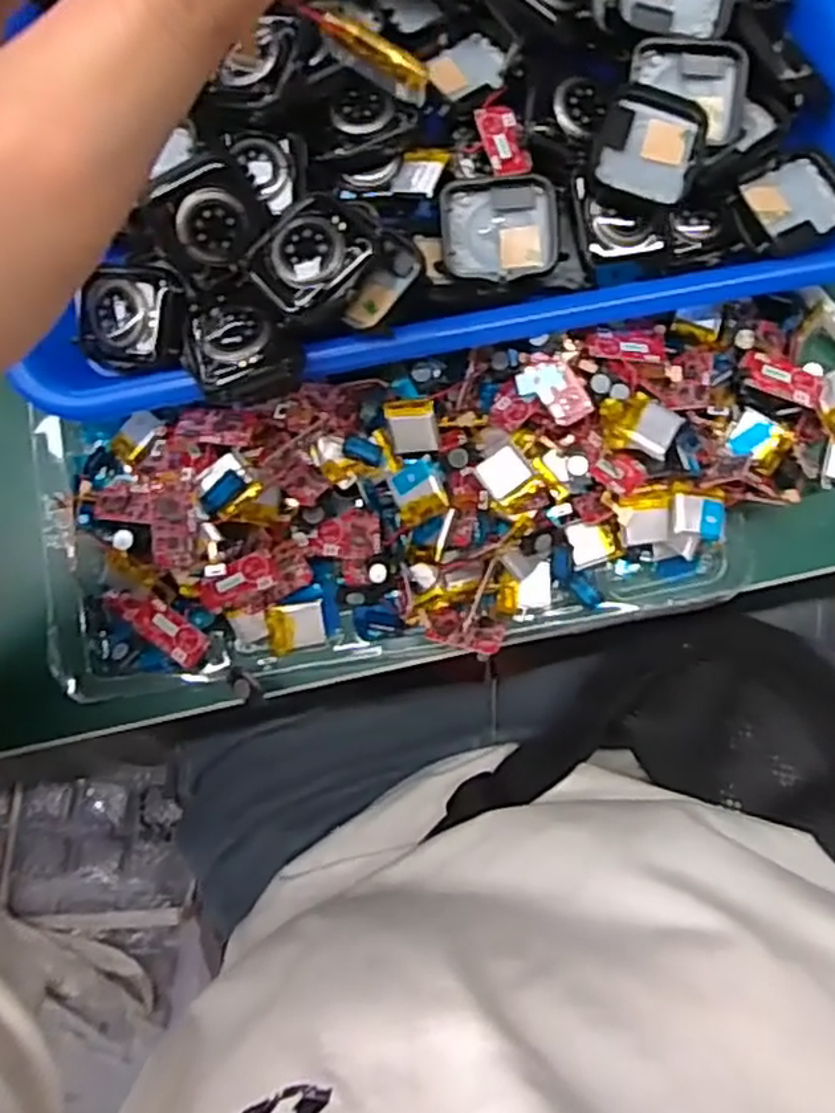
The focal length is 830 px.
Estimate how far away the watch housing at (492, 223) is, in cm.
30.3
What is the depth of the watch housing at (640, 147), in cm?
29.6
